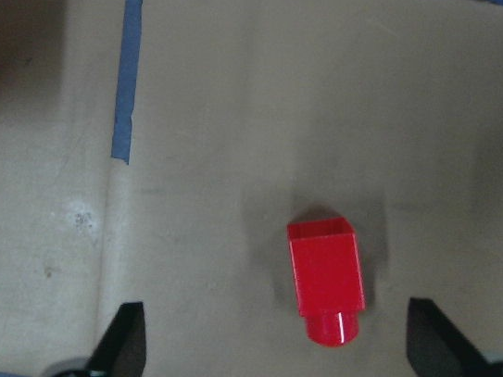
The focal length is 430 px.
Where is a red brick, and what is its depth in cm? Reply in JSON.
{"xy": [325, 280], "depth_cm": 19.8}
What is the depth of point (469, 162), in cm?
22.1
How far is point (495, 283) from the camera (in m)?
0.224
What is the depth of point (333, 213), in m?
0.228
